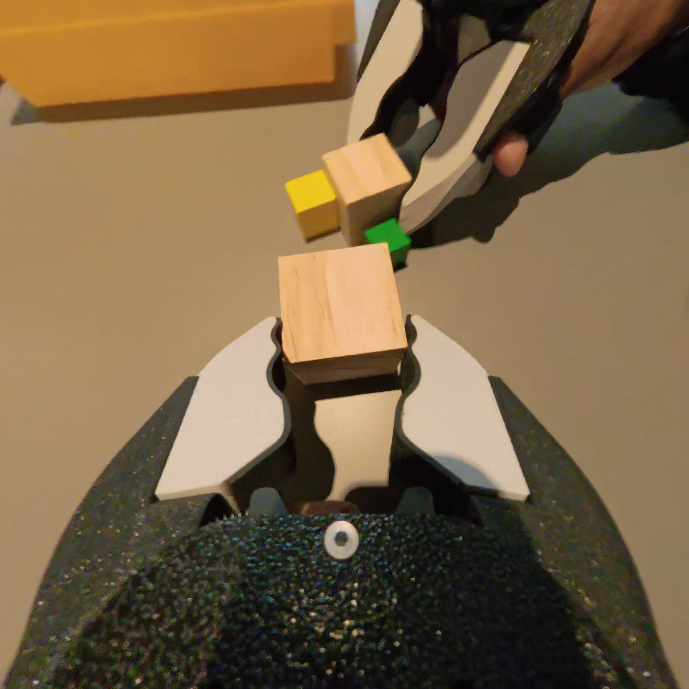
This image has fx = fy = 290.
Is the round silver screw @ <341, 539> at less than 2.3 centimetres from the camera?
No
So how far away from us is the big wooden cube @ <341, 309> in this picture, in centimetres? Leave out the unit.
12
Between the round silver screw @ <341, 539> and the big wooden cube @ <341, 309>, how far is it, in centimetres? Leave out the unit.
9
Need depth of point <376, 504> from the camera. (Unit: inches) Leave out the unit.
6
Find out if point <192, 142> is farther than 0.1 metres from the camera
Yes
